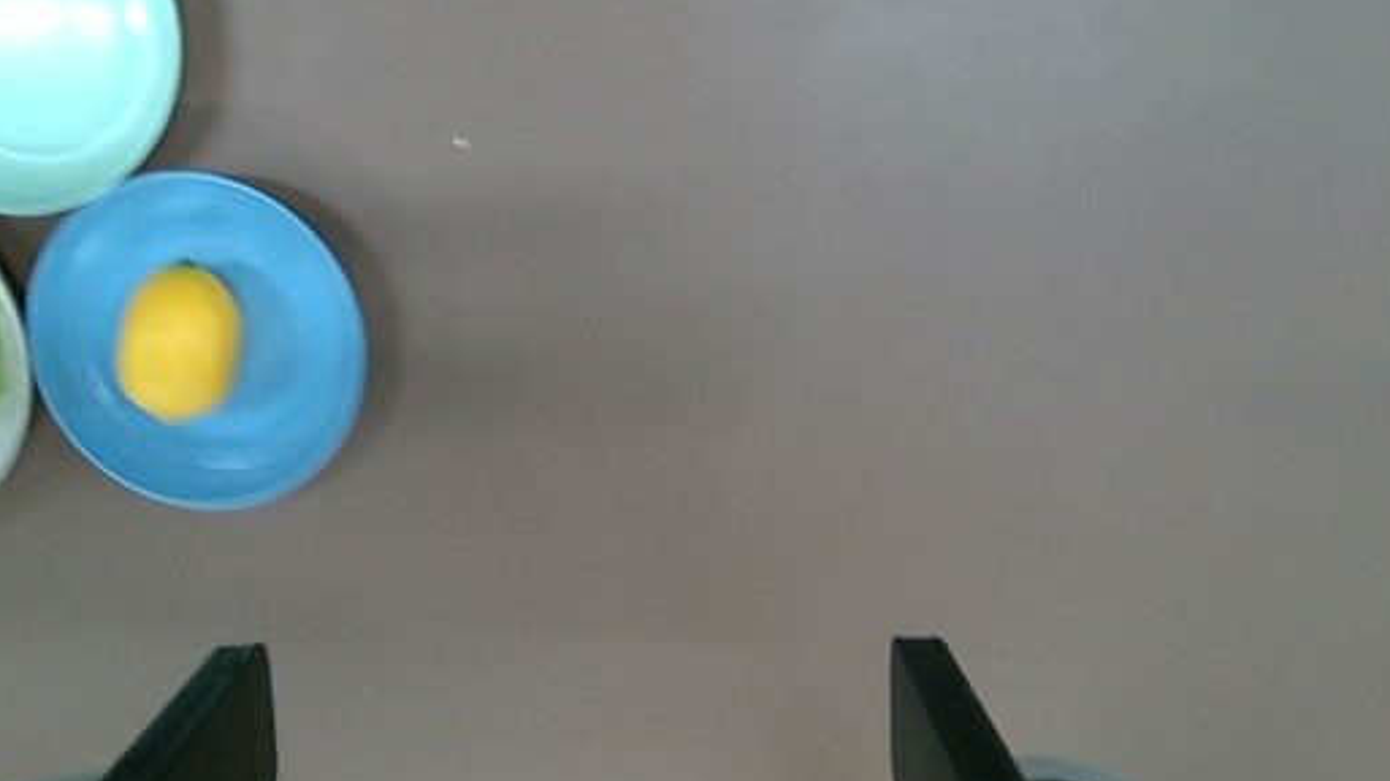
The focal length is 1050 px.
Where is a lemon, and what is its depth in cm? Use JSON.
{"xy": [177, 353], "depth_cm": 56.0}
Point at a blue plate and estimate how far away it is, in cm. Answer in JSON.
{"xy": [285, 416], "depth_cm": 61.5}
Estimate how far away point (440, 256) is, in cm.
60.7
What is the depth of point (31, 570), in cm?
66.0
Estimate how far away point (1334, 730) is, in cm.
62.5
